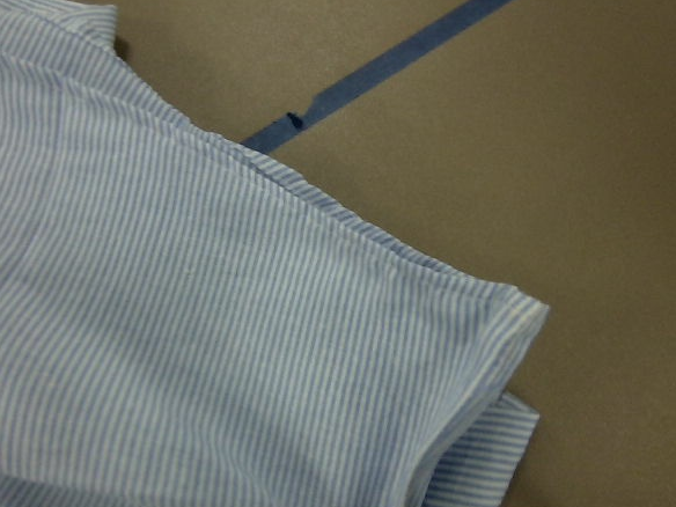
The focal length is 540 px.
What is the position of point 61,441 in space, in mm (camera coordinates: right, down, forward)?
(-80, 55, 156)

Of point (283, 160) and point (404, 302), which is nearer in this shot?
point (404, 302)

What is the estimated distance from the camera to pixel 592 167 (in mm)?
187

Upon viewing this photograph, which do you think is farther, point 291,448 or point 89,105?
point 89,105

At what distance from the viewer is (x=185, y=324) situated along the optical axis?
0.175 m

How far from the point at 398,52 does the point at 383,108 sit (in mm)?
25

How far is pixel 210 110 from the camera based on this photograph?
0.204 meters

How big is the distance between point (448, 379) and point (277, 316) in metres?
0.058

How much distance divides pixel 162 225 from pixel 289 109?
64 millimetres

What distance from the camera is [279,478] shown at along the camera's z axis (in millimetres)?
159

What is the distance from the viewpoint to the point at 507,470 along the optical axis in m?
0.161

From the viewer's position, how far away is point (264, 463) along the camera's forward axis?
16.1 centimetres

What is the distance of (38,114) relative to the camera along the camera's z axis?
0.197 metres

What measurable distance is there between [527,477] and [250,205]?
0.407 feet

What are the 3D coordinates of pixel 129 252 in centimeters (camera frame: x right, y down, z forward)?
(-7.0, 0.0, 18.0)

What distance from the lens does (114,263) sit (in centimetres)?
17.9

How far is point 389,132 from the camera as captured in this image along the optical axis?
0.645 ft

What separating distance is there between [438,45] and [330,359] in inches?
4.95

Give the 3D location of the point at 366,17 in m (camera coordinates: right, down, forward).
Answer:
(0.011, -0.093, 0.211)

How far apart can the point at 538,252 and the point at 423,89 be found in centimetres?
7.4

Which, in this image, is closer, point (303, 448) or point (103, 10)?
point (303, 448)
